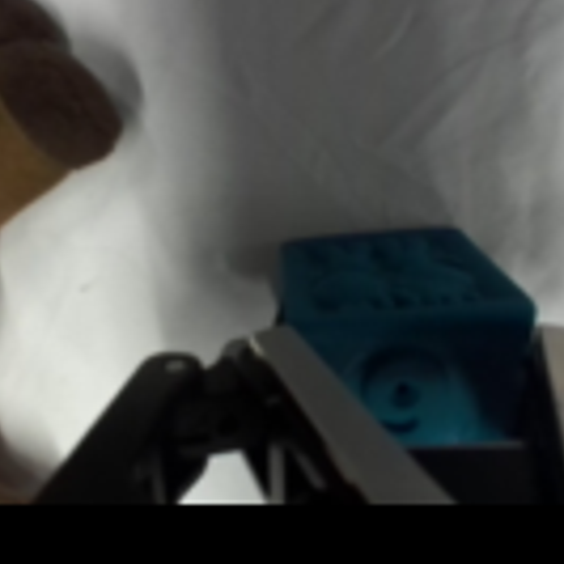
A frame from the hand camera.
Operator: i need the depth for the spot at x=188, y=163
Report lengths in centimetres. No need to be exact. Just the number.
Robot: 15
Operator: How far is the blue cube at pixel x=404, y=328 to the spot at x=108, y=303? Report lengths in centimetres. No need to be exact. Just the number.
Robot: 10
Operator: how far is the spot at x=421, y=282 from the spot at x=201, y=103 in real life
Report lengths in centimetres. No need to be exact. Just the number.
Robot: 8
